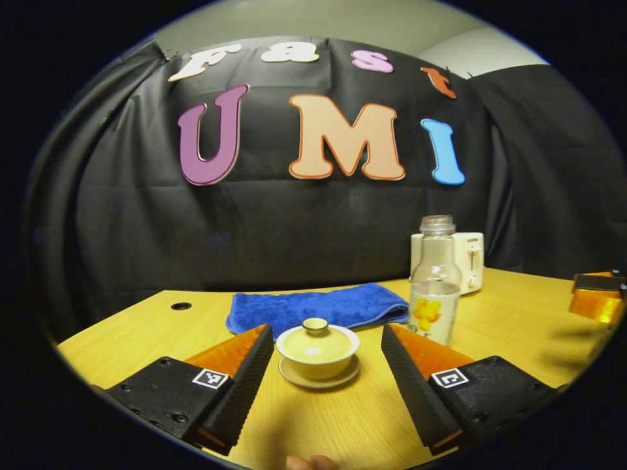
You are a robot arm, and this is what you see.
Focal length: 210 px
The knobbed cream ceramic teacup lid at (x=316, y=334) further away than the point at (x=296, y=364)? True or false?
True.
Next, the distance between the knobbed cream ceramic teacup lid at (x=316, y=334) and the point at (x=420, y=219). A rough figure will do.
Around 54 cm.
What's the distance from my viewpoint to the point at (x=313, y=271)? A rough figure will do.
Close to 56 cm.
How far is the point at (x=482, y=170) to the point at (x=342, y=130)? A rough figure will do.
Looks like 60 cm.
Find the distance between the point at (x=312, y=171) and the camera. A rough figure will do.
Its depth is about 51 cm.
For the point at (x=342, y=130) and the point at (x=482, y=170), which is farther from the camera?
The point at (x=482, y=170), it's more distant.
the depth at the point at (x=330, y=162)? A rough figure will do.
Roughly 52 cm from the viewpoint.
